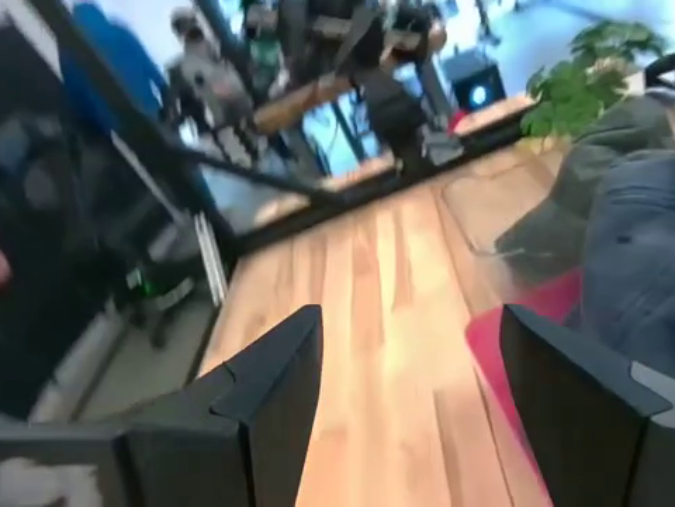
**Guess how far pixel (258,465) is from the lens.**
Approximately 2.6 in

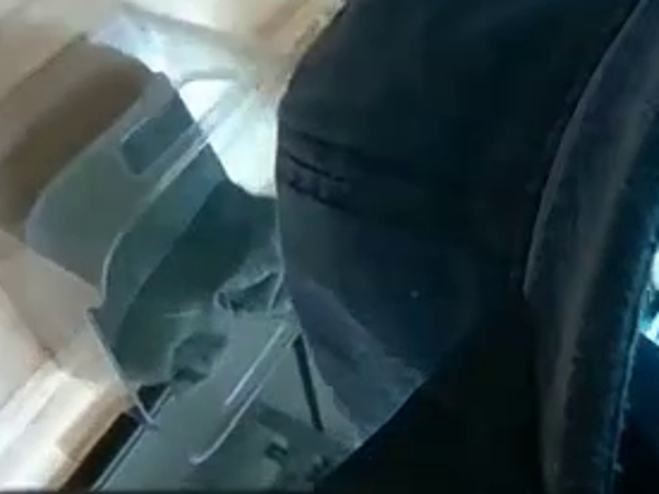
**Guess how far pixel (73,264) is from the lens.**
Approximately 15.8 in

